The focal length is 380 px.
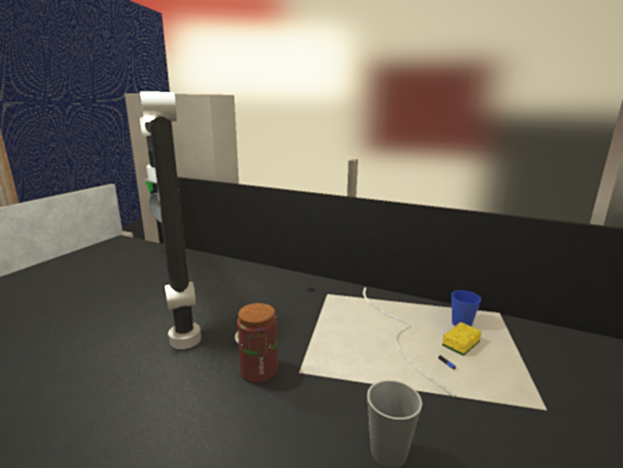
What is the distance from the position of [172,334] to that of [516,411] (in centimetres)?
75.3

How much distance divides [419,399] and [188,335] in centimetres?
55.0

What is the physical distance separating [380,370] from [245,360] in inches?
11.70

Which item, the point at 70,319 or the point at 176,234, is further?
the point at 70,319

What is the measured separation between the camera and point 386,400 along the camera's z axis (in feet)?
2.156

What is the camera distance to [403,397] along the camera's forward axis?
0.647 meters

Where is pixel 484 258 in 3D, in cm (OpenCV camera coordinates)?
(57.6, 8.3, 127.1)

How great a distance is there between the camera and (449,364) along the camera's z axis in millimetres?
856

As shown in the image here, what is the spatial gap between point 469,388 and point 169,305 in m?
0.676

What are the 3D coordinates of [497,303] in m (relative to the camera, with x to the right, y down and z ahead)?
(0.633, 0.236, 1.295)

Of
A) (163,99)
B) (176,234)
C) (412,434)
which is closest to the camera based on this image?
(412,434)

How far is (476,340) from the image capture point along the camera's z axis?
0.931m

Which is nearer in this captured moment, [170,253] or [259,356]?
[259,356]

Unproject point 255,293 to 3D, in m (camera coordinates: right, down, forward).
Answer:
(-0.173, 0.185, 1.176)

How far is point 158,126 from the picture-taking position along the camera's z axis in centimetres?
75.6

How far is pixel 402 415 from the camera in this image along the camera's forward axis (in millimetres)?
653

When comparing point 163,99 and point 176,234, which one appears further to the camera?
point 176,234

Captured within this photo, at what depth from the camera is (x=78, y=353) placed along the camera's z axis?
2.929ft

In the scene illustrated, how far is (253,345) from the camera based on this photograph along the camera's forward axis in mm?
771

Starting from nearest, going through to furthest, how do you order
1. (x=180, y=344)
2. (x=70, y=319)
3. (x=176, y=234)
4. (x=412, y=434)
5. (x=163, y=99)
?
(x=412, y=434)
(x=163, y=99)
(x=176, y=234)
(x=180, y=344)
(x=70, y=319)

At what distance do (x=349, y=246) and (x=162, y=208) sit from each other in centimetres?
81.1

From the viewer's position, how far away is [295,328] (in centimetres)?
100.2

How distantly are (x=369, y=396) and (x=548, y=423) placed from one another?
1.212 feet
